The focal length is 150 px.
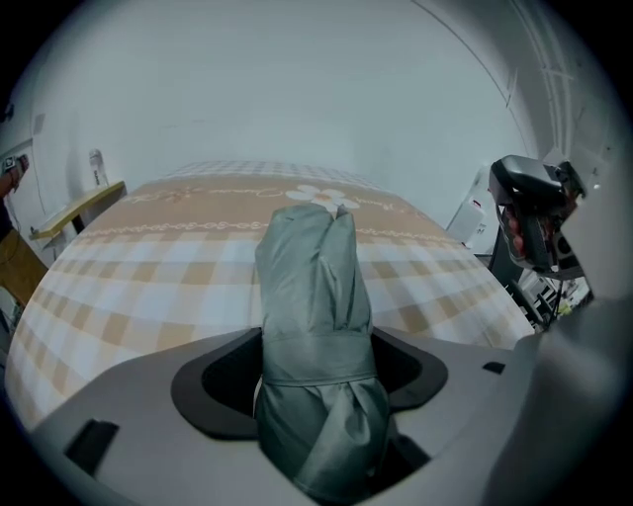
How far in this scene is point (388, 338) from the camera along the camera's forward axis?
2.81 inches

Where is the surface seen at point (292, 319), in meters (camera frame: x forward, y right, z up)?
(0.076, -0.013, -0.036)

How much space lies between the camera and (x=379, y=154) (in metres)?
0.78

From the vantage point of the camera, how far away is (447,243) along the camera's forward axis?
30.4 centimetres

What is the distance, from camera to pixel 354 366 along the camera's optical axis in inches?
2.55

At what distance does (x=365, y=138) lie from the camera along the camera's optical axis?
70.9 centimetres

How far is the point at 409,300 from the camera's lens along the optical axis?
0.496 ft

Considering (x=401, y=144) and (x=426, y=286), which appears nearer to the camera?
(x=426, y=286)

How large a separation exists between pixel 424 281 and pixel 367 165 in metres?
0.88

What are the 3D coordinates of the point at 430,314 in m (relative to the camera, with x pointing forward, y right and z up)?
(0.139, 0.132, -0.070)

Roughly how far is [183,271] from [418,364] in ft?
0.67

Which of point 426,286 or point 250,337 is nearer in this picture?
point 250,337

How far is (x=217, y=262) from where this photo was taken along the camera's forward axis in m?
0.15

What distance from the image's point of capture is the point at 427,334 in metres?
0.12

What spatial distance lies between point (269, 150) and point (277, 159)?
0.208 ft

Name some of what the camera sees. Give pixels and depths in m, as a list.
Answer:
- umbrella (311,295): 0.080 m

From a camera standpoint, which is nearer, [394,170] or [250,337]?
[250,337]

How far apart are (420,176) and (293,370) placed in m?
1.32
